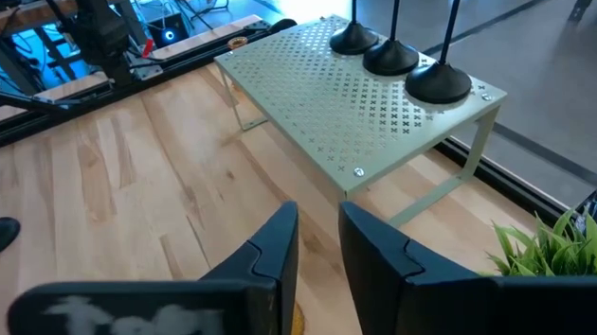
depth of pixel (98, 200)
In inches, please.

18.7 inches

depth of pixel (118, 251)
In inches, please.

16.0 inches

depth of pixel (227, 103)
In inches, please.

24.1 inches

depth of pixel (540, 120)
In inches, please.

64.7 inches

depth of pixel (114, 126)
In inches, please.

23.8 inches

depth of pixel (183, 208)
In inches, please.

17.5 inches

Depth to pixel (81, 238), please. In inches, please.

16.9 inches

